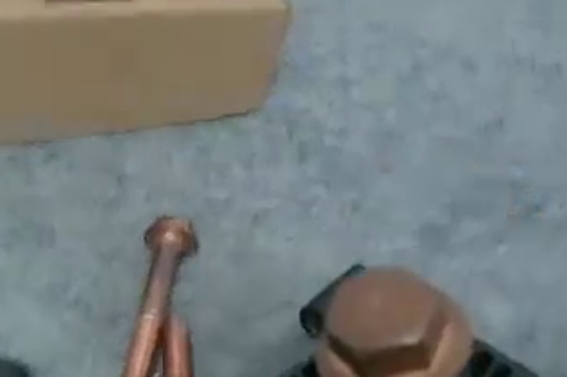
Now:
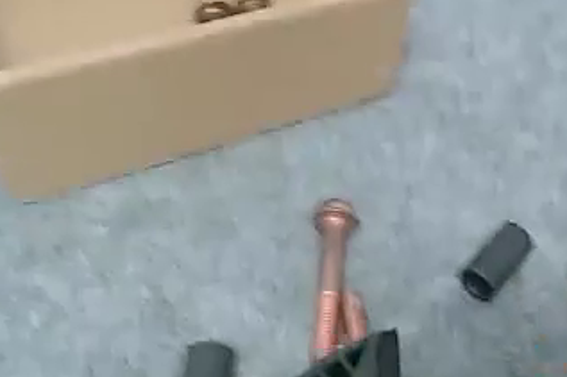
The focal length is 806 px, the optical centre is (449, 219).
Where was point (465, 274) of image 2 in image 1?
[307, 315]
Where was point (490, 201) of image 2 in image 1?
[342, 241]
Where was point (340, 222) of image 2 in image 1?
[177, 242]
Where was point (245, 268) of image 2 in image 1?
[59, 280]
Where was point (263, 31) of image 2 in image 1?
[122, 25]
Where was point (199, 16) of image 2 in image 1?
out of view
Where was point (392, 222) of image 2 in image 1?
[235, 250]
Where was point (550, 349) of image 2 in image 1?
out of view
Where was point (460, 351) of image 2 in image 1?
out of view
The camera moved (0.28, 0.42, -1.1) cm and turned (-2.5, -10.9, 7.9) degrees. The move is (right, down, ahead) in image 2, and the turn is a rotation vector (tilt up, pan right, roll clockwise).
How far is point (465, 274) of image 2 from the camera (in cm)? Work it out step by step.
Same point in image 1: (307, 315)
Lens distortion: small
With the camera's turn undone = (307, 315) rotated by (2.5, 10.9, -7.9) degrees = (473, 286)
Parallax in y = 286 - 274 = 12 px
Pixels from centre = 286 - 219 = 67 px
Depth = (focal length · move down - pixels from centre · move ahead) / parallax = (806 · 0.42 - 67 · (-1.1)) / 12 = (338.52 - (-73.7)) / 12 = 412.22 / 12 = 34.4 cm
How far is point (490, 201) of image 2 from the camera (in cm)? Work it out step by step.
Same point in image 1: (342, 241)
Lens distortion: small
With the camera's turn undone = (342, 241) rotated by (2.5, 10.9, -7.9) degrees = (497, 210)
Parallax in y = 210 - 201 = 9 px, too small to triangulate
Estimated depth ≈ 38.3 cm
